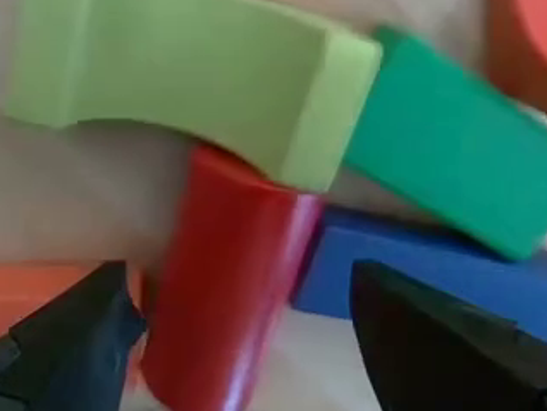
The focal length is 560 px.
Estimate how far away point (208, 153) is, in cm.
11.2
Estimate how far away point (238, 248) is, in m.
0.112
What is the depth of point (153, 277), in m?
0.145
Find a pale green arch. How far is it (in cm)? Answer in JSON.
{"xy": [179, 59], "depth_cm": 10.0}
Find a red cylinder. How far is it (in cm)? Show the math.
Position in the image: (227, 279)
Opposite edges: (162, 267), (278, 313)
Span in pixels = sqrt((278 - 162)^2 + (313 - 267)^2) = 125 px
Real span ≈ 2.8 cm
Depth = focal length * real span / span in pixels = 560 * 2.8 / 125 = 12.5 cm
